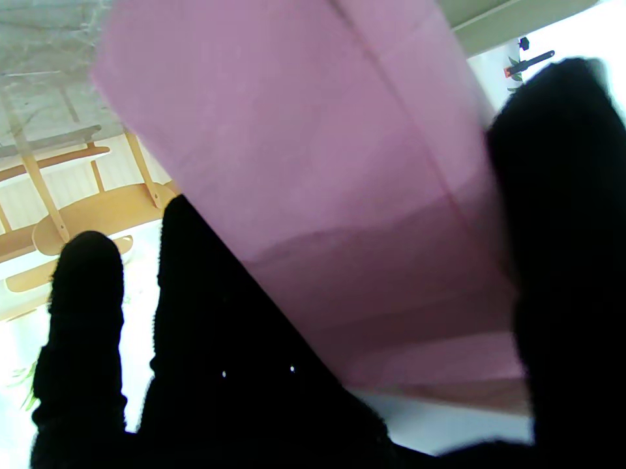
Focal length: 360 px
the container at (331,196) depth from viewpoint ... 2.7 in
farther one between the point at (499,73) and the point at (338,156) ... the point at (499,73)
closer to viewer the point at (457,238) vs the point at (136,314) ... the point at (457,238)
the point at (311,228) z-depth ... 2.9 in
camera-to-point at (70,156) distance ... 16.5 in
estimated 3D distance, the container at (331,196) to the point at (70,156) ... 18.8 in
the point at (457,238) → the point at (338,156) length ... 1.0 in
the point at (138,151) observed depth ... 18.0 in
